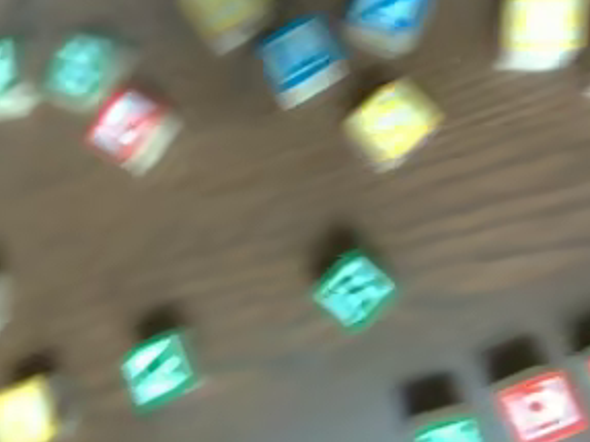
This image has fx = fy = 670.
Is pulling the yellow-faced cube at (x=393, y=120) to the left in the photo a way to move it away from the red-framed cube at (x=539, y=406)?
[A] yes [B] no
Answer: [A]
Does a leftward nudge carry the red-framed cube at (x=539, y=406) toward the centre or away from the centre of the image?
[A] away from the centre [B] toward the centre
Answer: [B]
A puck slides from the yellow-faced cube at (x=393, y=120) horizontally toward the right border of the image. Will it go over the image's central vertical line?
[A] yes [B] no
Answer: [B]
